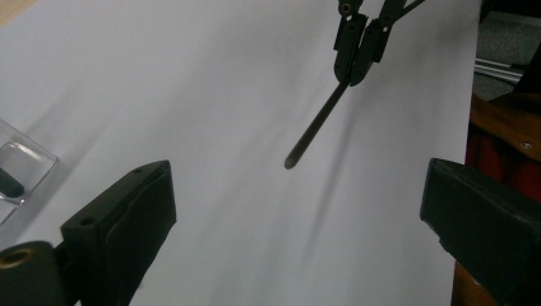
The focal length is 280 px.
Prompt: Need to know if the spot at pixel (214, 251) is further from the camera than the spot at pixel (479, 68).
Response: no

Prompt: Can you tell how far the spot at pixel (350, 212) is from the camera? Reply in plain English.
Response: I'd estimate 7.9 in.

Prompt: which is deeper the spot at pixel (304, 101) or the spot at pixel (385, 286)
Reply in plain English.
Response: The spot at pixel (304, 101) sits farther back.

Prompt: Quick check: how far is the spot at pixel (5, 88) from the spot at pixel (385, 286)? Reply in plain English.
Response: Close to 14.7 in.

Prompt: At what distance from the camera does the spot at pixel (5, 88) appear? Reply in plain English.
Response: 10.5 in, roughly.

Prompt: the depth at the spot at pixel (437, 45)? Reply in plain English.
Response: Maybe 11.0 in.

